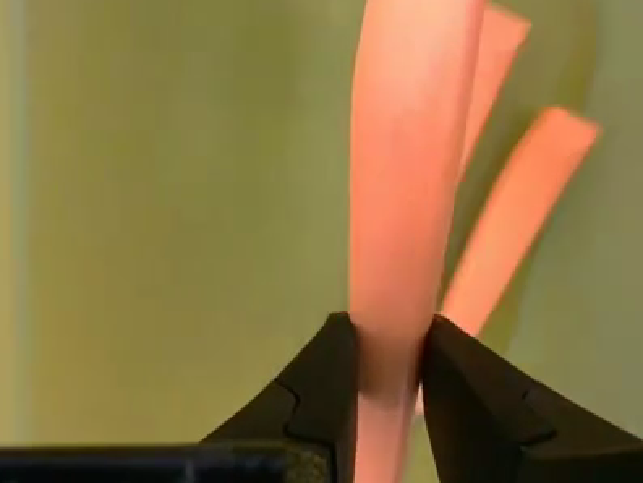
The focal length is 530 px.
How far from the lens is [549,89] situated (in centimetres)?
16.0

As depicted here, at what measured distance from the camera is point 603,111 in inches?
6.48

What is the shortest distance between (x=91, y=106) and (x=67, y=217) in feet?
0.11

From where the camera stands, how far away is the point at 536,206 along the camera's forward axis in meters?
0.16

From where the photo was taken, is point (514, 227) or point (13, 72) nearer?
point (13, 72)

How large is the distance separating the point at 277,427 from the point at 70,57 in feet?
0.41

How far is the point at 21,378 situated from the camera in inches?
6.66

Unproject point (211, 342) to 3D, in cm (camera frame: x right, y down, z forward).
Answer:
(-3.6, 3.4, 17.6)

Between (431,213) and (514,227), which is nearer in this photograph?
(431,213)

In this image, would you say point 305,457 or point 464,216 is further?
point 464,216

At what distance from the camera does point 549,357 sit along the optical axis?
19.5 cm

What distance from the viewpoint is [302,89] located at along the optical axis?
0.15 metres

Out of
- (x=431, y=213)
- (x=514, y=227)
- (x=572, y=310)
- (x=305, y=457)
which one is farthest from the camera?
(x=572, y=310)

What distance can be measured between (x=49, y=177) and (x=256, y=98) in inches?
2.47

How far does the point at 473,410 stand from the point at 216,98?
0.373 ft

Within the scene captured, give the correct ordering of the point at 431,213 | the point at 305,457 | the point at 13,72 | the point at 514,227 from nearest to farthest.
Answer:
the point at 305,457 → the point at 431,213 → the point at 13,72 → the point at 514,227

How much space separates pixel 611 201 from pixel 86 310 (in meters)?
0.18

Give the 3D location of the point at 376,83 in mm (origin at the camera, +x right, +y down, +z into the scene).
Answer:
(9, -25, 84)

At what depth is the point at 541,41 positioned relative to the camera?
154 mm

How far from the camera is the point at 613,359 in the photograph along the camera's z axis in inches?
7.84

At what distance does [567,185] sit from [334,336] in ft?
0.39

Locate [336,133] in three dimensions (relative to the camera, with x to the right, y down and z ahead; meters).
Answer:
(0.005, -0.032, 0.157)

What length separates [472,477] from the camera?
7.2 cm
